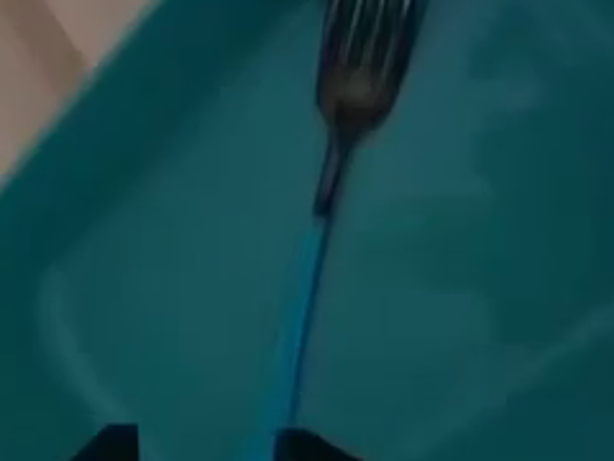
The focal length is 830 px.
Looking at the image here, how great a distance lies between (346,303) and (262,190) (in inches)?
1.58

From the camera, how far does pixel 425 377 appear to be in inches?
9.27

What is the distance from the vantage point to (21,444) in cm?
23.7

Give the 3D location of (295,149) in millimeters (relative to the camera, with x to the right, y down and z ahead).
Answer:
(-4, -22, 239)

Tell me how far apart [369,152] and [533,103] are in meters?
0.041

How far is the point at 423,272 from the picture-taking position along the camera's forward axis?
23.3 cm

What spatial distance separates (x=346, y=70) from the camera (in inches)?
9.03

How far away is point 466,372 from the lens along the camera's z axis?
232 millimetres

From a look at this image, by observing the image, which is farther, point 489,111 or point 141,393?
point 141,393

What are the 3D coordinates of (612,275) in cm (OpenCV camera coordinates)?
(7.4, 1.2, 22.1)

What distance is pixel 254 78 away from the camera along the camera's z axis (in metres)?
0.239

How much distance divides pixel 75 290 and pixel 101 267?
13 mm

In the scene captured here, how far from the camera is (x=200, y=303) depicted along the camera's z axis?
251mm

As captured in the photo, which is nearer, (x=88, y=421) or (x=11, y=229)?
(x=11, y=229)

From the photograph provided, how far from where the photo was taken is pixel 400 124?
9.14 inches

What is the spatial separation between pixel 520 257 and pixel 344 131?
0.056 meters

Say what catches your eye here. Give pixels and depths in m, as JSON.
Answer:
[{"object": "blue handle", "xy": [326, 221], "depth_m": 0.239}]
